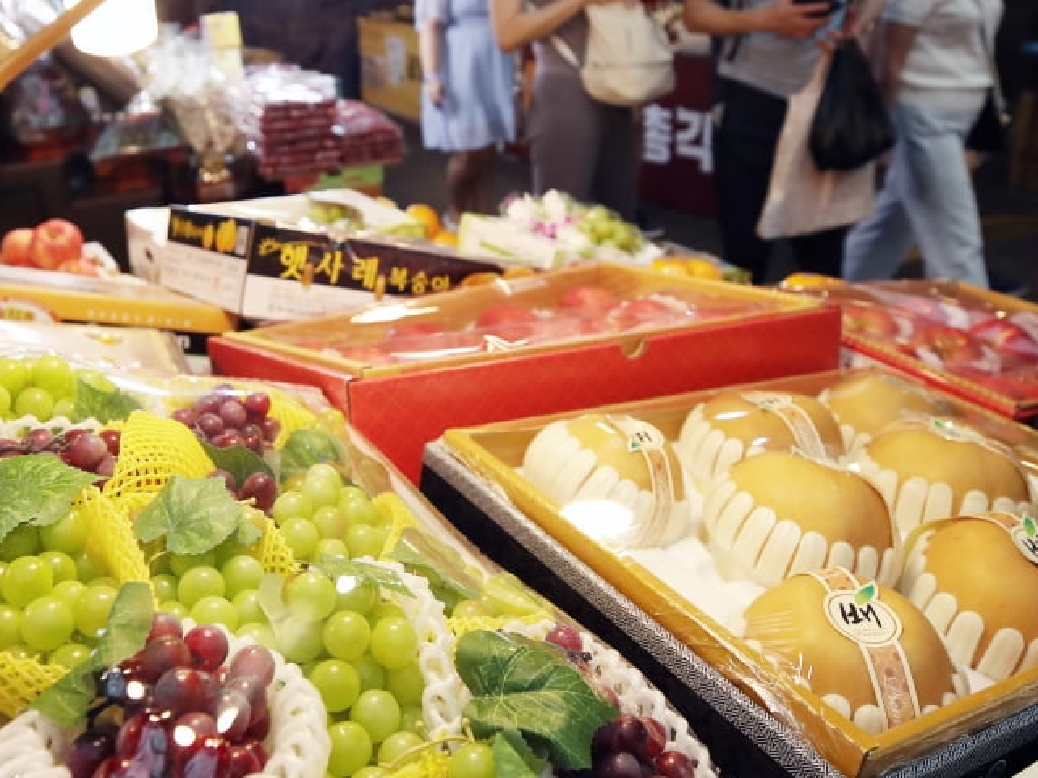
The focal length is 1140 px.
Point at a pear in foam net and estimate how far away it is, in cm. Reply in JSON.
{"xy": [854, 647], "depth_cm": 60.3}
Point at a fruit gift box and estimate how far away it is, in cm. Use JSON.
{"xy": [860, 596], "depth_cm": 63.8}
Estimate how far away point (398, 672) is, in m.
0.536
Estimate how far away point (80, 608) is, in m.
0.529
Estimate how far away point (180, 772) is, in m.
0.433
